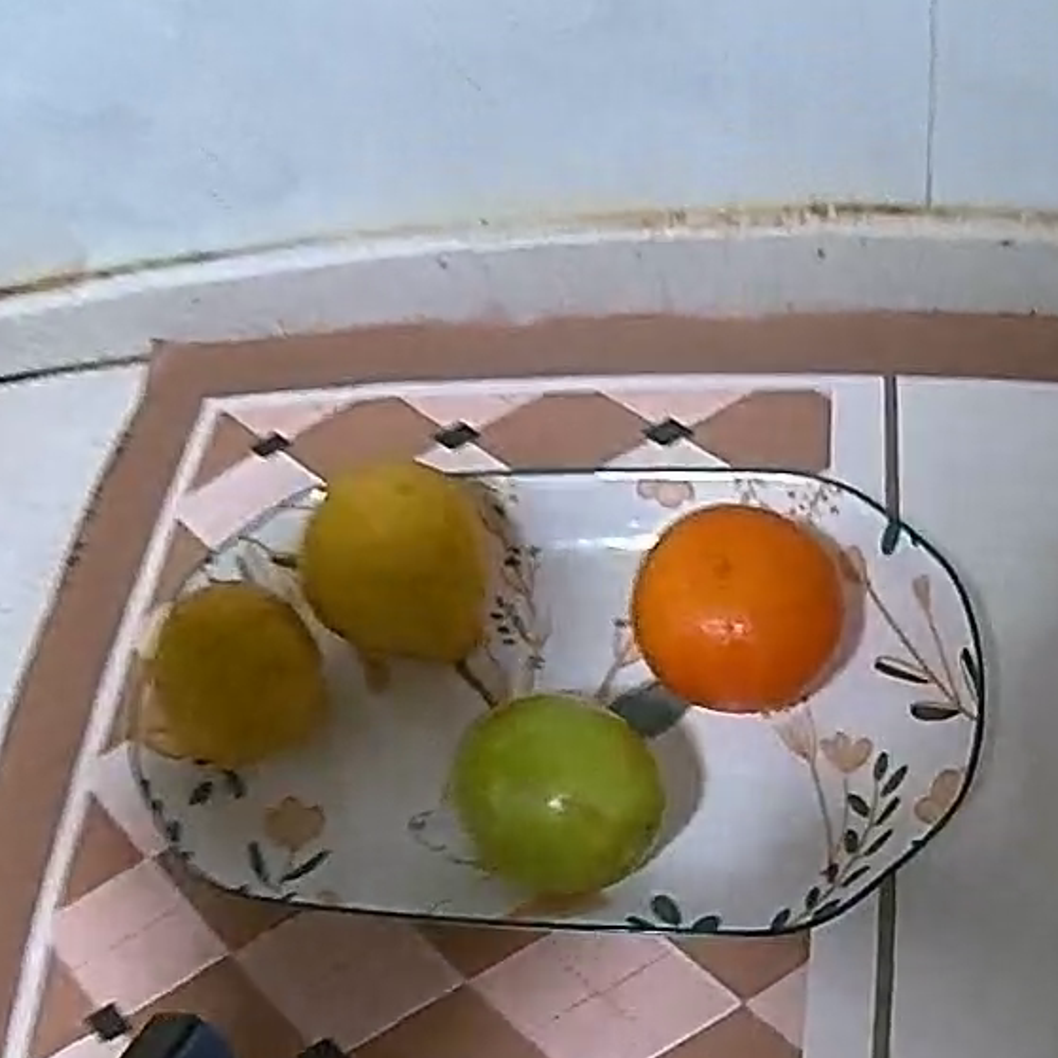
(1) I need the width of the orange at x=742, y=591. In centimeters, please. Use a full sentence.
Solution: The breadth of the orange at x=742, y=591 is about 6.2 centimeters.
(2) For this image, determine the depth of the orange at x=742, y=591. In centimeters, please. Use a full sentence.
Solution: The orange at x=742, y=591 has a depth from the camera of 33.3 centimeters.
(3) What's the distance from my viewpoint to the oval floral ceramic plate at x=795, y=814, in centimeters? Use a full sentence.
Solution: The camera is separated from the oval floral ceramic plate at x=795, y=814 by 35.2 centimeters.
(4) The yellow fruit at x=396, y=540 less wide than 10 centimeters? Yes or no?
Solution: yes
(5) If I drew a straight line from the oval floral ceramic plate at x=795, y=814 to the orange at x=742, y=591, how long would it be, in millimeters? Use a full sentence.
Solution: The 3D distance between the oval floral ceramic plate at x=795, y=814 and the orange at x=742, y=591 comes to 70 millimeters.
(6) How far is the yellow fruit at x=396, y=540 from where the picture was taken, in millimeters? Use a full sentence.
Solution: The camera sees the yellow fruit at x=396, y=540 at a depth of 351 millimeters.
